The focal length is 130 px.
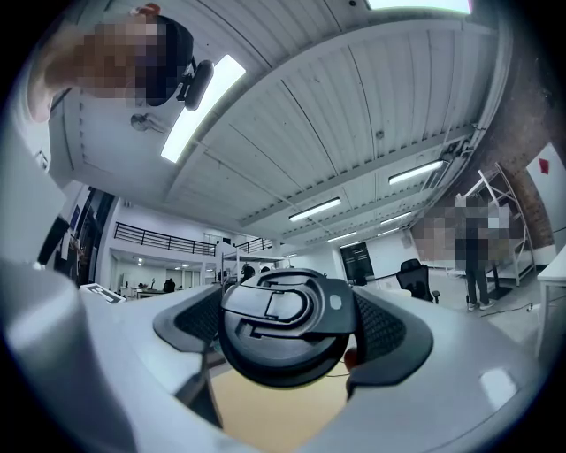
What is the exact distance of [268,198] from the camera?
2.67m

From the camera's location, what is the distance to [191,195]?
2.19 meters

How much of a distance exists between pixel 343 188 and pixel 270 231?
2509 millimetres

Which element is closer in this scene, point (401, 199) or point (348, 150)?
point (348, 150)

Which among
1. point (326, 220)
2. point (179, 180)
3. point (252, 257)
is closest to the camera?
point (179, 180)

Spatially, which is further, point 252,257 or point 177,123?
point 252,257

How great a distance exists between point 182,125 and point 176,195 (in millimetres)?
1760

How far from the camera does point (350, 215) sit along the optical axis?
3.71 meters

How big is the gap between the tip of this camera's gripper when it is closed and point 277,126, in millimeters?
1699

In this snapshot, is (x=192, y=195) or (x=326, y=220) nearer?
(x=192, y=195)

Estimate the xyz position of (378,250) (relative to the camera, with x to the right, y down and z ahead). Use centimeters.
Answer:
(371.8, 111.0, 471.6)

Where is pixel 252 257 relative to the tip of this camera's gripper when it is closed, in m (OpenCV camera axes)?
(-0.742, 0.716, 2.761)

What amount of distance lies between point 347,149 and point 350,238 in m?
3.74

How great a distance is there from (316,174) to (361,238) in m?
3.59

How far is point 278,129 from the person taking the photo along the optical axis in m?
1.37

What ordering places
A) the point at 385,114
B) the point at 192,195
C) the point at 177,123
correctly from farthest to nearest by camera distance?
the point at 192,195 > the point at 385,114 > the point at 177,123

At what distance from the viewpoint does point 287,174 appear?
211.6cm

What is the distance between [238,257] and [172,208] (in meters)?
1.61

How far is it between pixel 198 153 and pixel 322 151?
1.62 metres

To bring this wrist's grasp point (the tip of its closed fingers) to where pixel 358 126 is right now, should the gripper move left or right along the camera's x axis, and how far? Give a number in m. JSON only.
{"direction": "right", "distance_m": 0.944}

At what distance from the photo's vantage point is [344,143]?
1.63 metres

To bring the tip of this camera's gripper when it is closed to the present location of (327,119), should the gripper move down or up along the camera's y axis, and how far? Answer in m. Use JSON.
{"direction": "up", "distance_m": 1.276}

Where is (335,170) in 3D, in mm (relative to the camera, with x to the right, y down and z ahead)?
(848, -911, 2120)

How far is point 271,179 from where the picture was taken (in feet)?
7.12

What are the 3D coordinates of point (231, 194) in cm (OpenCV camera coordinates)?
(-103.1, -55.0, 236.9)

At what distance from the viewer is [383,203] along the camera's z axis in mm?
3227

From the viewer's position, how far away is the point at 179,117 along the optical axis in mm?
728
